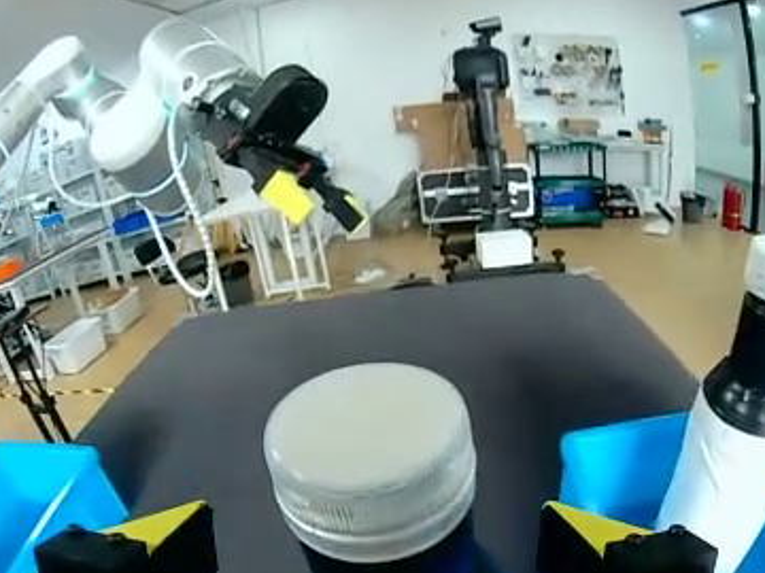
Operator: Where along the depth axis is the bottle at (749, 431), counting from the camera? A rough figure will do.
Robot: Depth: 14 centimeters.
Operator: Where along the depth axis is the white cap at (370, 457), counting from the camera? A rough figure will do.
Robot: Depth: 7 centimeters.
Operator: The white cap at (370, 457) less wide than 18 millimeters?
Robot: no
